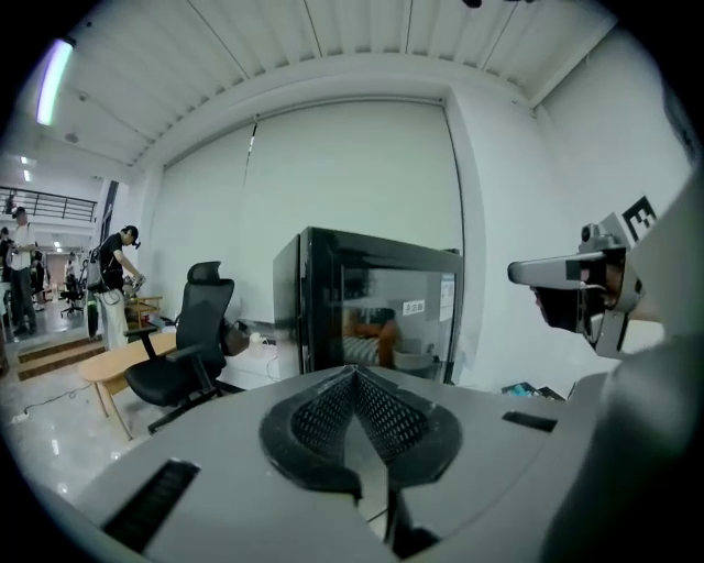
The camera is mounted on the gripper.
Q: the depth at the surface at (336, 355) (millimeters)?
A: ~196 mm
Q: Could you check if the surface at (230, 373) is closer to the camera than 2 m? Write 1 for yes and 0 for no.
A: 1
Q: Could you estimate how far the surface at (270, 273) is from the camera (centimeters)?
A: ~119.3 cm
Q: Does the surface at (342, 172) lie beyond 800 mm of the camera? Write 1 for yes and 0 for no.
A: 1
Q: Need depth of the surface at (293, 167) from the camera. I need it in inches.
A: ~44.2 in
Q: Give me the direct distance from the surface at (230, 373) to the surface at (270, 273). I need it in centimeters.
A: ~86.6 cm
